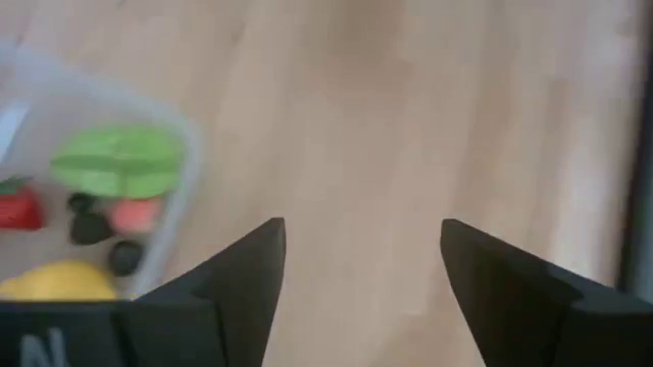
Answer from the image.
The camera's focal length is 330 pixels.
> Is the yellow lemon in the direction the gripper goes when it moves right in the camera image?
no
> Counting everything to the gripper's left as seen by the camera, is the yellow lemon one of the things counted?
yes
